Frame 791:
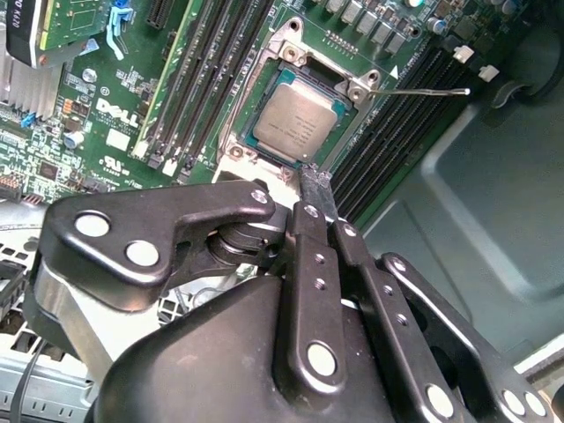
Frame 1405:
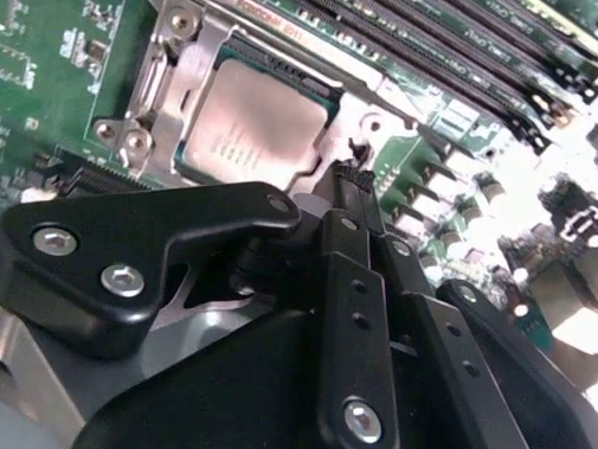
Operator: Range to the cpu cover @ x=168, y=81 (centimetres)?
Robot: around 15.3 centimeters
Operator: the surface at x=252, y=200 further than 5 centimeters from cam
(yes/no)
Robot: yes
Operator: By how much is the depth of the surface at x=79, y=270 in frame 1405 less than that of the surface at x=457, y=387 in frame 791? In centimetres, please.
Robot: 2.2 centimeters
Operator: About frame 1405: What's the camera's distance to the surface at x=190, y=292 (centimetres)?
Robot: around 10.3 centimeters
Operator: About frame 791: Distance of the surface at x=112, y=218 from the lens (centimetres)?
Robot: around 7.3 centimeters
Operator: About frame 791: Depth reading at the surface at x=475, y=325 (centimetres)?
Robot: around 15.7 centimeters
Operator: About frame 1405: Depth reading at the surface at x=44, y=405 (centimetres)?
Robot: around 7.0 centimeters
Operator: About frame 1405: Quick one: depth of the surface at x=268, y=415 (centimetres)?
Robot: around 6.7 centimeters
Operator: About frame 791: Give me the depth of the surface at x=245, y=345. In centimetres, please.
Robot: around 6.5 centimeters
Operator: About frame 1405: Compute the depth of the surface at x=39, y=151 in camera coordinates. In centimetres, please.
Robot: around 17.8 centimeters
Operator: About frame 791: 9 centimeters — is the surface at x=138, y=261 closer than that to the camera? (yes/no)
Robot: yes
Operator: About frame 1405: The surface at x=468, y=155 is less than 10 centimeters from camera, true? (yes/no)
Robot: no
